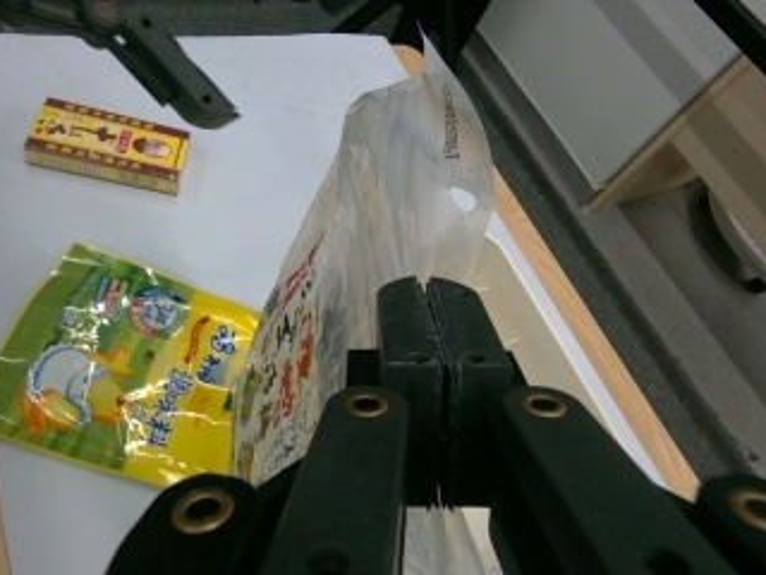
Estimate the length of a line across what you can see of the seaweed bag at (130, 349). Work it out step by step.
Actual size ≈ 14.1 cm
Opposite edges: (89, 463), (158, 274)
Apparent size = sqrt((158 - 89)^2 + (463 - 274)^2) = 201 px
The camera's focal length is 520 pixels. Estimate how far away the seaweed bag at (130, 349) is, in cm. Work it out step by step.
Distance = focal length * actual size / apparent size = 520 * 14.1 / 201 = 36.5 cm
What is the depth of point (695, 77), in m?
1.263
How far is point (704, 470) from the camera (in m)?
1.260
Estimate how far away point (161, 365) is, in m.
0.379
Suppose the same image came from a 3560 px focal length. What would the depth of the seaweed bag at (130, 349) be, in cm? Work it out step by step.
Distance = focal length * actual size / apparent size = 3560 * 14.1 / 201 = 249.7 cm
